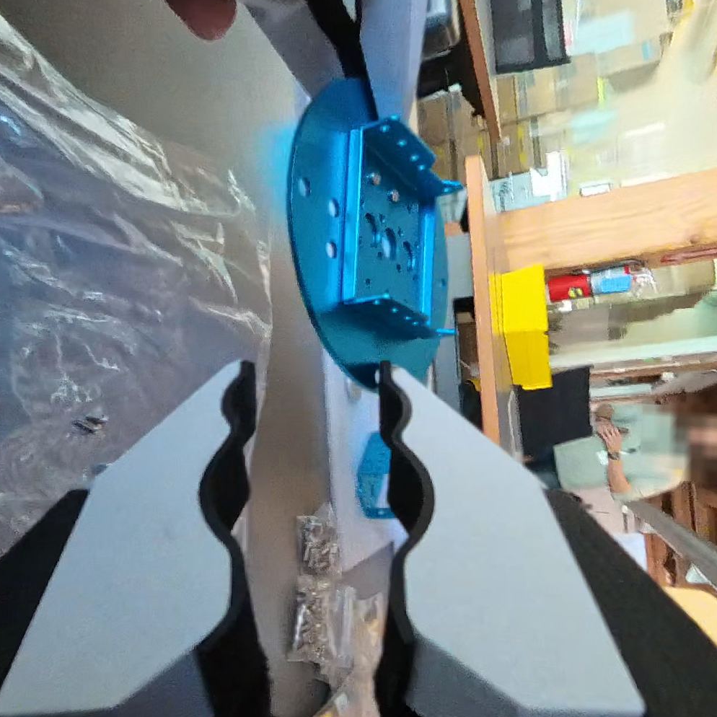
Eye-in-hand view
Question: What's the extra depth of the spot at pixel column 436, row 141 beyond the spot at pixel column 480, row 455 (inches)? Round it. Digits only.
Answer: 173

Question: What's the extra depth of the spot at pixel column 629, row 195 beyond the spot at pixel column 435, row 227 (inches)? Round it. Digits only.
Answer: 91

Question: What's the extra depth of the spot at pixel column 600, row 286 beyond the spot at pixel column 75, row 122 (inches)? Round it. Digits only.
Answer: 94

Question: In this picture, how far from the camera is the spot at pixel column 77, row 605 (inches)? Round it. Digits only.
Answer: 3

